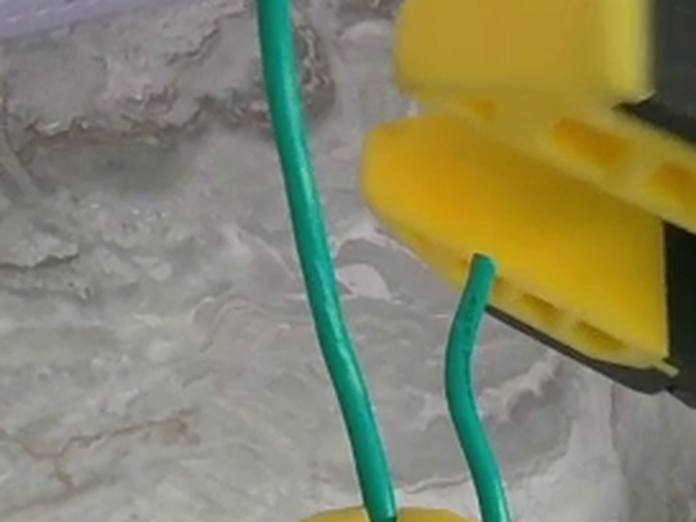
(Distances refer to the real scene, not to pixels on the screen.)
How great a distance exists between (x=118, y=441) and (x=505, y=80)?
279 mm

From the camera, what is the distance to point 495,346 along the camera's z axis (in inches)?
20.44

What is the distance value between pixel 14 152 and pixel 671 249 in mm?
301

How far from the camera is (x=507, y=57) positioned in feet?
0.41

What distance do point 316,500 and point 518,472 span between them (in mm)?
119

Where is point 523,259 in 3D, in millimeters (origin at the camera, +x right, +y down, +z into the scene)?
(31, 0, 177)

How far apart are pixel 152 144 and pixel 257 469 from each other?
0.15m

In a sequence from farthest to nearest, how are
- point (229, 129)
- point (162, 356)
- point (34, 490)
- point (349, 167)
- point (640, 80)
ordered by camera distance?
point (349, 167) → point (229, 129) → point (162, 356) → point (34, 490) → point (640, 80)

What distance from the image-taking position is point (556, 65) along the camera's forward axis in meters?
0.12

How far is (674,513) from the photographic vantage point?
0.53 metres

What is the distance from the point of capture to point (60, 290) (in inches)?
15.21

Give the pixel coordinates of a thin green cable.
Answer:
[285, 65]

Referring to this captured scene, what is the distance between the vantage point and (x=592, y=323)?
17.6 cm

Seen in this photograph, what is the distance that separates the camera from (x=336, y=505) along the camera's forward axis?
408 millimetres

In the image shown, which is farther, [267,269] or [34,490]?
[267,269]

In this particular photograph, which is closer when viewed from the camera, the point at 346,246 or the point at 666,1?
the point at 666,1

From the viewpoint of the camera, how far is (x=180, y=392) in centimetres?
39.3

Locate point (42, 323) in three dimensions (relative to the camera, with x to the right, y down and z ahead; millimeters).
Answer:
(-113, 23, 375)
